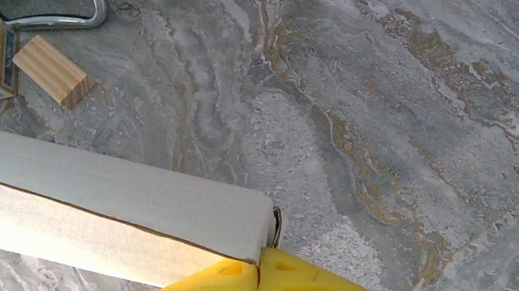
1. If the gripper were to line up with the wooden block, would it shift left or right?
Left.
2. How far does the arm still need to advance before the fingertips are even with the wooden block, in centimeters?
That'd be 18.1 cm.
